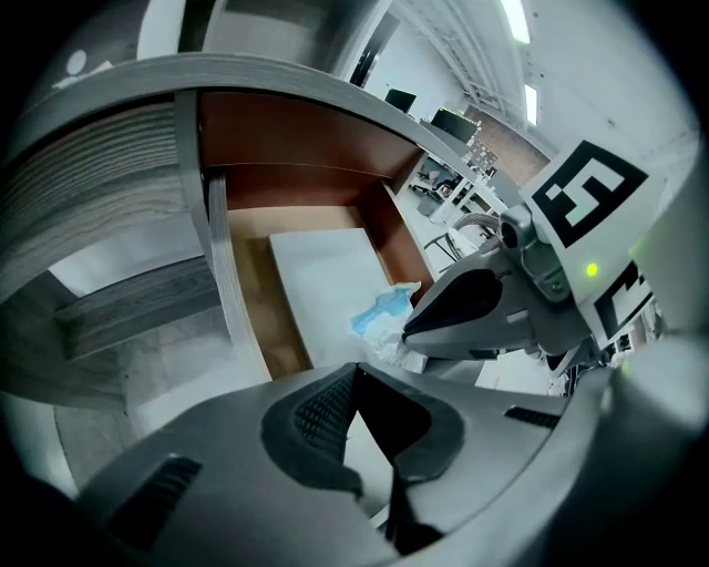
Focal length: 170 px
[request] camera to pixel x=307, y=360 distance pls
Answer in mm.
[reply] Roughly 130 mm.
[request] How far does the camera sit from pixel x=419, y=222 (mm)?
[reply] Approximately 1888 mm.
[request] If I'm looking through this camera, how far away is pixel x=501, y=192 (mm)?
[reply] Its depth is about 1275 mm.
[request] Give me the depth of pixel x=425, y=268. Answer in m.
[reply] Maybe 0.177 m.
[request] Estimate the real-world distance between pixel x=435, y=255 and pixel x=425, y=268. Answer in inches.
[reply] Around 68.4 in.
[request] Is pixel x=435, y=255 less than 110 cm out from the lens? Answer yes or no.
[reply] no
